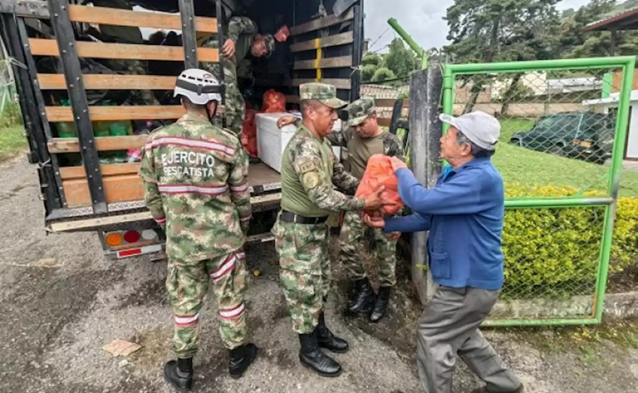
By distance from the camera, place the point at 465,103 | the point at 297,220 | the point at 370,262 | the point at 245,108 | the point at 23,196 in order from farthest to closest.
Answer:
the point at 23,196 → the point at 245,108 → the point at 370,262 → the point at 465,103 → the point at 297,220

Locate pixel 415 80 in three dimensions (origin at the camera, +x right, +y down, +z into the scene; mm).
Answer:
(712, -857, 2961)

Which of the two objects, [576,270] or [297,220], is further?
[576,270]

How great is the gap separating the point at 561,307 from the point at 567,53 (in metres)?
33.6

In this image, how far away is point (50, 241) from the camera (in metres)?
4.98

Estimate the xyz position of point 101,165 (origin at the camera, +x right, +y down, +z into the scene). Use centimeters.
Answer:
(-146, -21, 268)

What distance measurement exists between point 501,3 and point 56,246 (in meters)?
40.8

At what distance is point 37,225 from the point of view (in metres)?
5.54

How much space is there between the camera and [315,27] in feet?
14.3

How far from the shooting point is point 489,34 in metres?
37.3

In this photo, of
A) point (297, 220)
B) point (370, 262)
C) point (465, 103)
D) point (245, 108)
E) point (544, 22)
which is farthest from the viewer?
point (544, 22)

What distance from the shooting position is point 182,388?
2.52m

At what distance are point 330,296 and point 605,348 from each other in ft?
6.86

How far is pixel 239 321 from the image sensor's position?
2562mm

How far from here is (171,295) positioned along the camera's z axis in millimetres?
2477

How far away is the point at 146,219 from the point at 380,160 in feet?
5.54

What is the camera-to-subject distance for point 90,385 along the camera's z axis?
2.59 meters

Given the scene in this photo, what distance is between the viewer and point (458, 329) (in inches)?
85.3

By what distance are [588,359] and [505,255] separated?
0.87 meters

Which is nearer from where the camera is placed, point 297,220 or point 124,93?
point 297,220

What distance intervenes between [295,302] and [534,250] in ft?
6.08

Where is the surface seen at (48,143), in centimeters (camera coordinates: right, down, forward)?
(-169, -33, 250)
